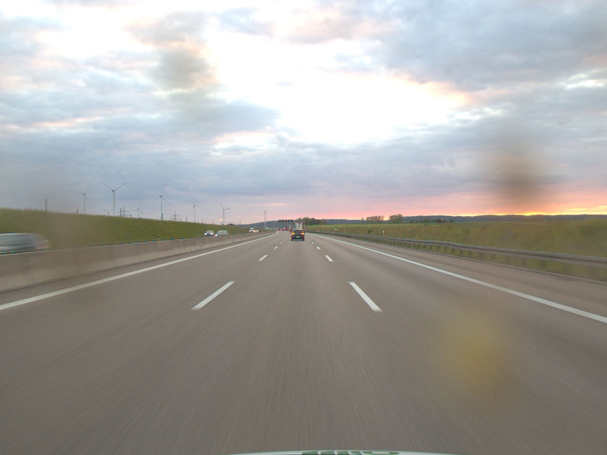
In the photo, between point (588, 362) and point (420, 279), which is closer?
point (588, 362)

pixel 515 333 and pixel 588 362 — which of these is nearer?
pixel 588 362

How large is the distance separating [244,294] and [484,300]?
18.4 feet

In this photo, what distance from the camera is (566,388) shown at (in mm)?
6015

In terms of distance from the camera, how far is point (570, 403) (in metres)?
5.55

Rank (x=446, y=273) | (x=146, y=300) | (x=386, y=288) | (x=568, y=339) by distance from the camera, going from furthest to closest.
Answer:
(x=446, y=273) → (x=386, y=288) → (x=146, y=300) → (x=568, y=339)

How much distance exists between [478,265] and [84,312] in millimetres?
19313

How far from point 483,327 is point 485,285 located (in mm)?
7809

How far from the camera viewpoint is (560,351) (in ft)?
25.7

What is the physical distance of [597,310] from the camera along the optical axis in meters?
11.9

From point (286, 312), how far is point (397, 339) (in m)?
3.22

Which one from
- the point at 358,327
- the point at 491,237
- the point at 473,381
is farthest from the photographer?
the point at 491,237

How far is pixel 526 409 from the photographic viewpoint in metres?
5.28

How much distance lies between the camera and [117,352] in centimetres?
772

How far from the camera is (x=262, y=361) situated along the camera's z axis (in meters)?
7.21

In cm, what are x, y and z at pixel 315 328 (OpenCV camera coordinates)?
(18, 151, 965)

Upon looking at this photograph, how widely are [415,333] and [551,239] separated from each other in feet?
74.1

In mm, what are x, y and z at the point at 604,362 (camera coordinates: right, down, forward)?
(3584, 1538, 7227)

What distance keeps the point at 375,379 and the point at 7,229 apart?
65.4 meters

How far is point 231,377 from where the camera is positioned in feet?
21.3

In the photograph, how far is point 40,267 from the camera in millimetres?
16382

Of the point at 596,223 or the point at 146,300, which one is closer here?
the point at 146,300

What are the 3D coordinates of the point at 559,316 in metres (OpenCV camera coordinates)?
(4.67, 1.54, 11.06)
